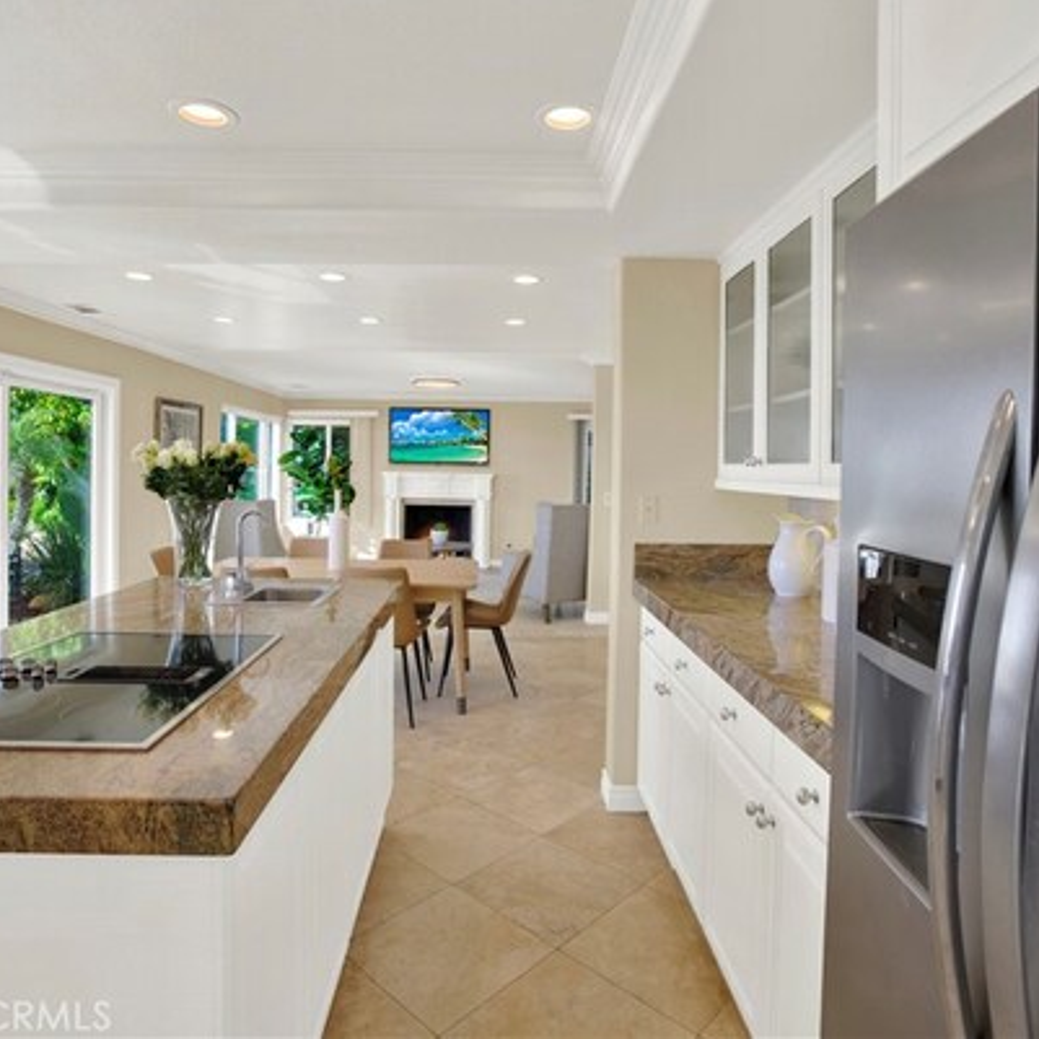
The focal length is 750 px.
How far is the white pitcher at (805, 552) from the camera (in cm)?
251.6
